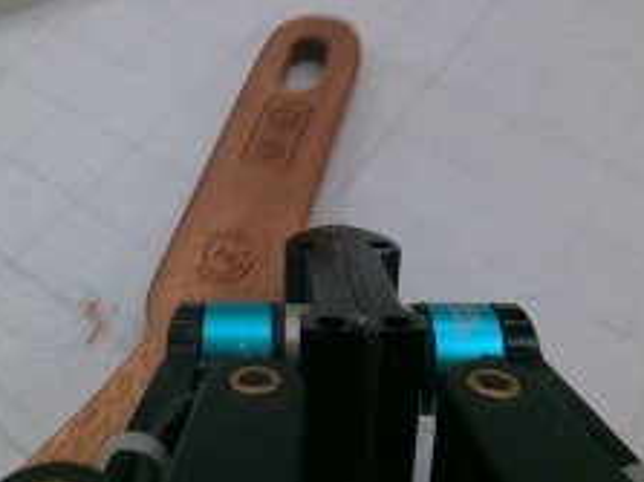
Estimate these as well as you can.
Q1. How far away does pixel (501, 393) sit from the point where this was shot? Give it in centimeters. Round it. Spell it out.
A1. six centimetres

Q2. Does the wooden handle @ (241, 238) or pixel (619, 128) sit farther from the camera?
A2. pixel (619, 128)

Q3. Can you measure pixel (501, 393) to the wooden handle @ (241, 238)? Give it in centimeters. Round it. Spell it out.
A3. seven centimetres

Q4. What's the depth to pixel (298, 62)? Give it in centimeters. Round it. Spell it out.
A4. sixteen centimetres

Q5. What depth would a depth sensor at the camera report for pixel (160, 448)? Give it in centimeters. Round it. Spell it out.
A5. six centimetres

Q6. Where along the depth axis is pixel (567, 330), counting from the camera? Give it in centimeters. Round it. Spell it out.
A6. thirteen centimetres

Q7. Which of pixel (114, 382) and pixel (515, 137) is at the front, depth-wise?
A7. pixel (114, 382)

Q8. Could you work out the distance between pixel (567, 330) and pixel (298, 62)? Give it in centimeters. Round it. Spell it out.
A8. nine centimetres

